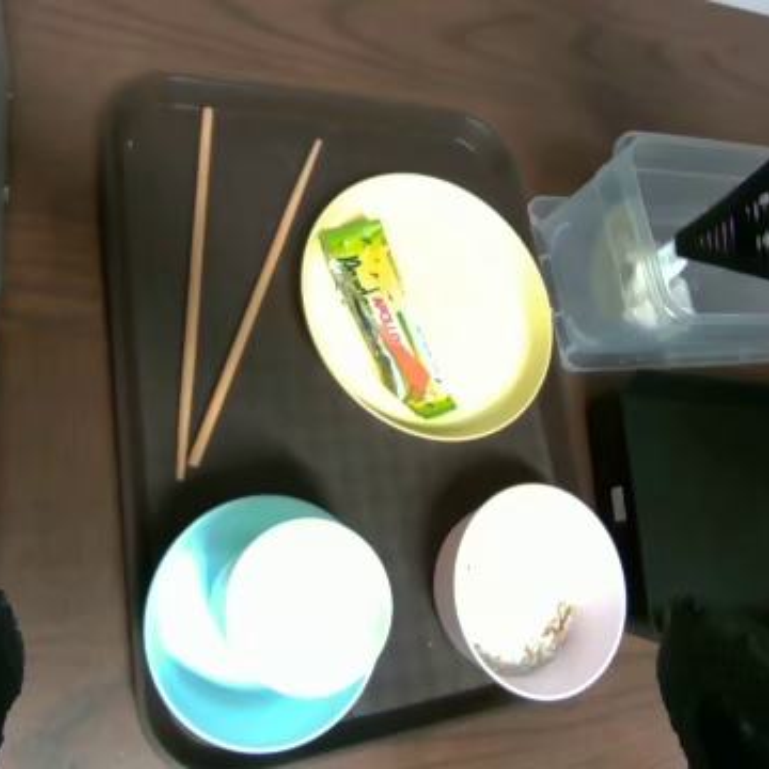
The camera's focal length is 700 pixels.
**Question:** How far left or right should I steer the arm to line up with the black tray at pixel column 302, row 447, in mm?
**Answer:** 19 mm left.

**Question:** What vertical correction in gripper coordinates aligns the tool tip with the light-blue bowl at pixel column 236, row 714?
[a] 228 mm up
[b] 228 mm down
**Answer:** b

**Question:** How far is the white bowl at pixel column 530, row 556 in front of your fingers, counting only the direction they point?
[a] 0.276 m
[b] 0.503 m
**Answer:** a

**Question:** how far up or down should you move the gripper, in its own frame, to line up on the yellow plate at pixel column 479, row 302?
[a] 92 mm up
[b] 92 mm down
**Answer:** b

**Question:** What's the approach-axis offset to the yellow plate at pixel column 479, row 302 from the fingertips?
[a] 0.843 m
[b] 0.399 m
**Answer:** b

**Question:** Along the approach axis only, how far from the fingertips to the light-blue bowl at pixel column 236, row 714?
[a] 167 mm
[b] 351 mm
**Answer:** a

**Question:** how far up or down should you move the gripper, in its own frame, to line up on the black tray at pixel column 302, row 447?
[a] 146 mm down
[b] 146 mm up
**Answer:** a

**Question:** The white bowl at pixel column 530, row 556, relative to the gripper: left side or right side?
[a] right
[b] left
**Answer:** a

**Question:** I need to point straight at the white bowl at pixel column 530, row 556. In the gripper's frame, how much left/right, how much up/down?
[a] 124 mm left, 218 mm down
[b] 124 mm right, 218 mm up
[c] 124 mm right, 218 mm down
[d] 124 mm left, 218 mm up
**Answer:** c

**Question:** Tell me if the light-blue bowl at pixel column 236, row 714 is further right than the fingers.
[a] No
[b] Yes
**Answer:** a

